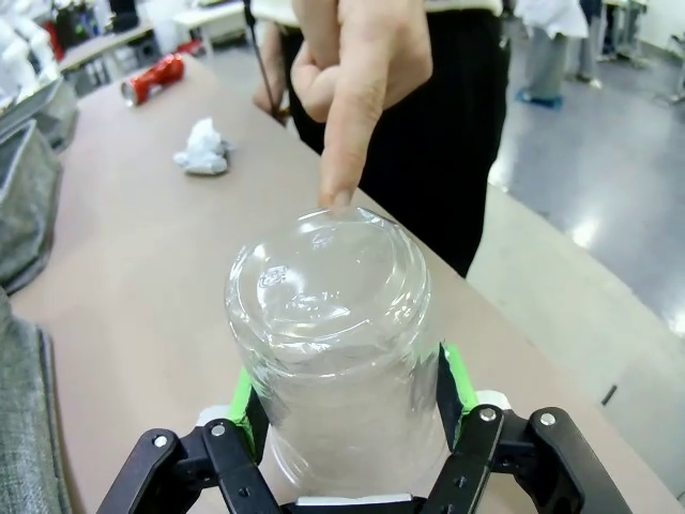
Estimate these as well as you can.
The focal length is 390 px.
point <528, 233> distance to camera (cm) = 147.3
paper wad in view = Yes.
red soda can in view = Yes.
